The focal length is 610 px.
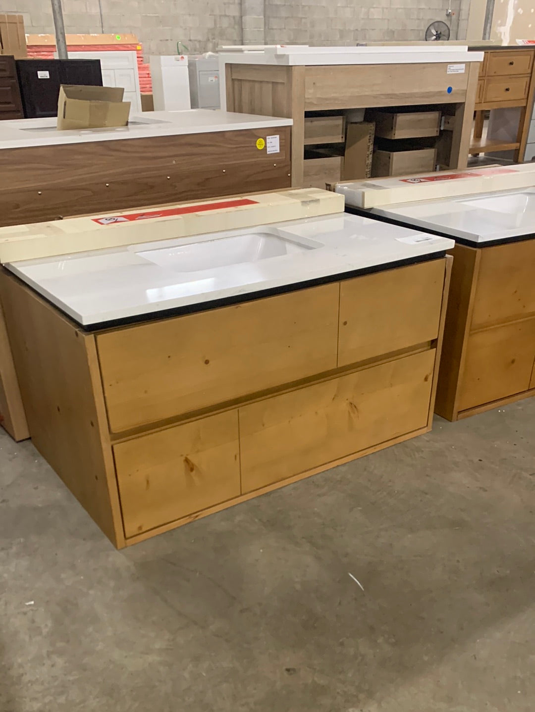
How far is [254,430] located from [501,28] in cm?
879

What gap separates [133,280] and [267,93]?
132 cm

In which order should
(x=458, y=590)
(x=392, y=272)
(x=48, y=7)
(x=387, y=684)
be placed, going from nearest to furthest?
1. (x=387, y=684)
2. (x=458, y=590)
3. (x=392, y=272)
4. (x=48, y=7)

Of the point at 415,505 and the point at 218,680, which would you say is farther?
the point at 415,505

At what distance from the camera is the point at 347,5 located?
7461mm

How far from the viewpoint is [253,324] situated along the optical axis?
58.0 inches

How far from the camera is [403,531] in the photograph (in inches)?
62.3

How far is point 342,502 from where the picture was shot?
5.52 feet

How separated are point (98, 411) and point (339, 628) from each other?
2.28ft

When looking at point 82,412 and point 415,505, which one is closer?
point 82,412

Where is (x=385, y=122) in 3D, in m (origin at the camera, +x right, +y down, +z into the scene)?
(0.50, -1.00, 2.62)

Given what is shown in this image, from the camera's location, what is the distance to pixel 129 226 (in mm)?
1716

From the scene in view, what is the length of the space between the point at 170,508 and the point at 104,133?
3.95 feet

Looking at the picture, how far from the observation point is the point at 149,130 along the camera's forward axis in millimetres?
2074

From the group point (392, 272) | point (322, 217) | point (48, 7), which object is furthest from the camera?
point (48, 7)

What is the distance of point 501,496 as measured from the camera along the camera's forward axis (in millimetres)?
1710

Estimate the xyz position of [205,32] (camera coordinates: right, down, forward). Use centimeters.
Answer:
(-67, -350, 664)

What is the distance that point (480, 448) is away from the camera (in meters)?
1.91

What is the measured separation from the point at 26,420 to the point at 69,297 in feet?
2.56

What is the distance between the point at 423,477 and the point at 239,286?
827mm

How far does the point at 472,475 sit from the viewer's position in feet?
5.90

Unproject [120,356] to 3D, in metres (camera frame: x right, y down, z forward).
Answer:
(-0.32, 0.00, 1.32)

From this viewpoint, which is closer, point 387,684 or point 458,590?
point 387,684
